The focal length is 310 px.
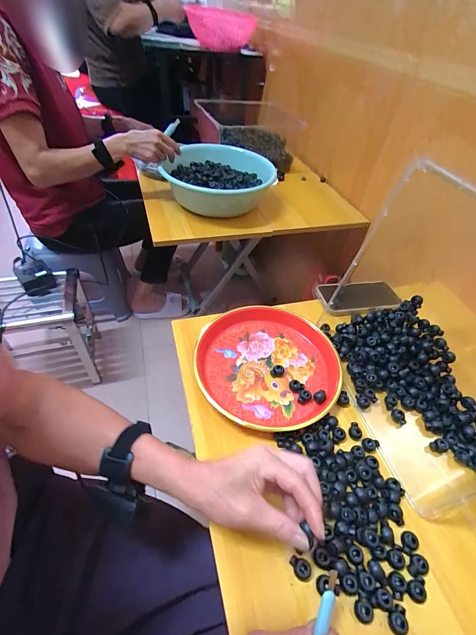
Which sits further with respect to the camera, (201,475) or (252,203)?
(252,203)

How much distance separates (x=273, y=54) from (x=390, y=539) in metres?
1.291

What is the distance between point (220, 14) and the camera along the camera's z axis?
2.574ft

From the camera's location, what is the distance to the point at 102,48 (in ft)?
3.195

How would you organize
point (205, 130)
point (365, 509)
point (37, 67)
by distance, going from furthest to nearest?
point (205, 130)
point (37, 67)
point (365, 509)

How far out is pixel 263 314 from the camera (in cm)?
53.7

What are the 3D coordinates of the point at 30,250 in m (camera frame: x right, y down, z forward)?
(-0.575, -0.185, 0.848)

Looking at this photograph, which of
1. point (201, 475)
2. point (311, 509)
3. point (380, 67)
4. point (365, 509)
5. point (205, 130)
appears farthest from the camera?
point (205, 130)

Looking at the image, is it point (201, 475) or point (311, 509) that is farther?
point (201, 475)

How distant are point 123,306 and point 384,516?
3.154ft

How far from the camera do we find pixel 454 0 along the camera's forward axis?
0.512 m

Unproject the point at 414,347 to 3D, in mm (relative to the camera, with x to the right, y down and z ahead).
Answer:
(275, 47, 475)

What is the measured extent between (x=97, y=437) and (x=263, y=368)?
246 mm

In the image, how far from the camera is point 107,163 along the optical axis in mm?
658

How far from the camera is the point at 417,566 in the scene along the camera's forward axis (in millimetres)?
318

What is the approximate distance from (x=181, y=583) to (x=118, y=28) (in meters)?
1.308

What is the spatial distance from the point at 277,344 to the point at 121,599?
37.7 centimetres

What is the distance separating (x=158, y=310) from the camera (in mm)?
1115

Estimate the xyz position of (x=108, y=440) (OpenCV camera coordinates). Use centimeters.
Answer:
(-14.2, 13.4, 33.5)

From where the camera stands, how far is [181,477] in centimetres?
31.4

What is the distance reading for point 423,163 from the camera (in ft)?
1.080

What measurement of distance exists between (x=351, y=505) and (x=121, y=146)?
0.758m

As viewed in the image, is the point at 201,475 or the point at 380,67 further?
the point at 380,67
